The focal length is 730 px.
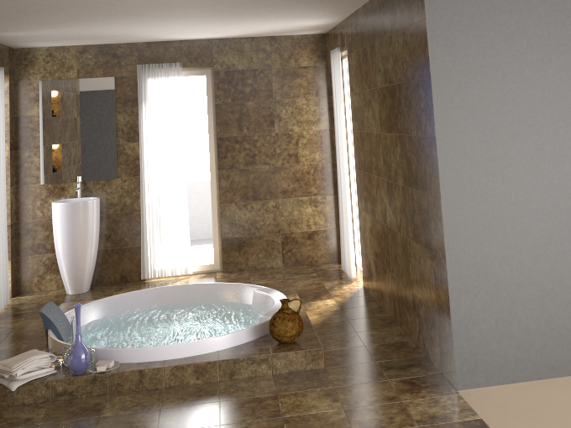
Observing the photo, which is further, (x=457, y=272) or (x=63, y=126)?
(x=63, y=126)

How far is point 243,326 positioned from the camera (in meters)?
5.82

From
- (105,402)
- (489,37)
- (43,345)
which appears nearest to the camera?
(489,37)

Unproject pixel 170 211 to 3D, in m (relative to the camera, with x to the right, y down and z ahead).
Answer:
(-1.21, -0.05, 7.96)

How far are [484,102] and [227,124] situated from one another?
4.10 meters

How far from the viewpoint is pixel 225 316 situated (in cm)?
613

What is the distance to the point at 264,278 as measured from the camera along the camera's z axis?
776 centimetres

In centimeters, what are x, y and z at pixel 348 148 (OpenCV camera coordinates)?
(67, -69, 792)

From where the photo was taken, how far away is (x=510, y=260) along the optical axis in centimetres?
443

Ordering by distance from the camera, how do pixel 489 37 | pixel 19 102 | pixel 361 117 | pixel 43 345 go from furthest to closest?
pixel 19 102
pixel 361 117
pixel 43 345
pixel 489 37

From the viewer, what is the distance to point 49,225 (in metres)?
7.91

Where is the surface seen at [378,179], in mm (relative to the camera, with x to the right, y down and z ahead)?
(751, -275, 5986)

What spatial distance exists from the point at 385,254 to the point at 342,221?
1.61m

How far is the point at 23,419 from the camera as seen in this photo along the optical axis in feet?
15.3

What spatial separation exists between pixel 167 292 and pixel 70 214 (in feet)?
4.85

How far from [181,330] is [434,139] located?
258cm

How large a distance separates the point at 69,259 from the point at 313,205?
2.53 meters

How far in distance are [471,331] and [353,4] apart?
109 inches

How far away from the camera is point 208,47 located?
25.7 feet

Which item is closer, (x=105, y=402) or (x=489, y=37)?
(x=489, y=37)

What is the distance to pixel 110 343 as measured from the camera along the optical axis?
5663mm

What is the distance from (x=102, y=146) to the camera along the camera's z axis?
7.85 metres

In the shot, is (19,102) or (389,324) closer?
(389,324)
